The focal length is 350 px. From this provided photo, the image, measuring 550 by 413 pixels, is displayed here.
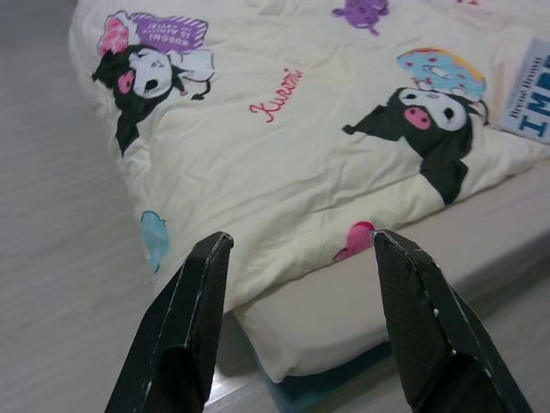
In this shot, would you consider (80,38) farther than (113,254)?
No

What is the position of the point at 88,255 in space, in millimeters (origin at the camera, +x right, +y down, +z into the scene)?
(-446, 112, 833)

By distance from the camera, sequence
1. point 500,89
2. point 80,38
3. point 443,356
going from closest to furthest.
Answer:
point 443,356 → point 500,89 → point 80,38

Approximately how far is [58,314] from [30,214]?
26.6 centimetres

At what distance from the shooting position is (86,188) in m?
0.905

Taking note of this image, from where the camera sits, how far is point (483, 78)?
1.870 feet

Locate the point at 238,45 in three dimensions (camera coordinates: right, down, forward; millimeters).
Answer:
(-62, -259, 559)

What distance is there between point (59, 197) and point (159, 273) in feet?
1.915

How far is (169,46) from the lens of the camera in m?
0.544

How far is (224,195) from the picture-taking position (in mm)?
421

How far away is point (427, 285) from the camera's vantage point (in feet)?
0.259

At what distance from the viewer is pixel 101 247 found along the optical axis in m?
0.843

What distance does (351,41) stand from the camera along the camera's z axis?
59.9cm

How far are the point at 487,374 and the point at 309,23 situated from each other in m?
0.650

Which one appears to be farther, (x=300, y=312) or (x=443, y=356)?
(x=300, y=312)

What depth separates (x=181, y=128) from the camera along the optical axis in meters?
0.483

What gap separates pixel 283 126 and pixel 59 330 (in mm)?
671

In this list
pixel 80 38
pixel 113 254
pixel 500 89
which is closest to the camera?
pixel 500 89

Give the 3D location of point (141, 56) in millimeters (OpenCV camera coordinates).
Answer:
(-207, -231, 534)

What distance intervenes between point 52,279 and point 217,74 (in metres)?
0.627

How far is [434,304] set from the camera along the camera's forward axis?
75 millimetres

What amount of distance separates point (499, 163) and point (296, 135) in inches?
11.66
